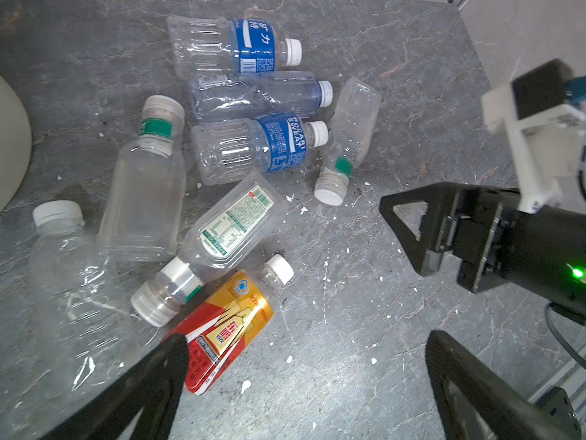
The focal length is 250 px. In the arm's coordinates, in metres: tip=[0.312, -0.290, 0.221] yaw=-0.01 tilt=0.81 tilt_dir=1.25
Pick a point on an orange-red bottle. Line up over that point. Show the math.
Orange-red bottle: at (229, 323)
Where the gripper would land: (256, 314)
Error right in the image ≈ -0.023 m
Error up in the image ≈ -0.006 m
Image right, in the arm's axes = (cos(yaw), sin(yaw)) = (cos(-0.01), sin(-0.01)) = (1.000, -0.010)
Image up, in the arm's axes = (-sin(yaw), cos(yaw)) = (0.010, 1.000)
Move = error right · image right + error up · image up = -0.023 · (1.000, -0.010) + (-0.006) · (0.010, 1.000) = (-0.023, -0.006) m
New position = tip + move = (0.312, -0.290) + (-0.023, -0.006) = (0.289, -0.296) m
Length of the move = √((-0.023)² + (-0.006)²) = 0.024 m
Lined up already (within 0.02 m)? 0.024 ≥ 0.02, so no
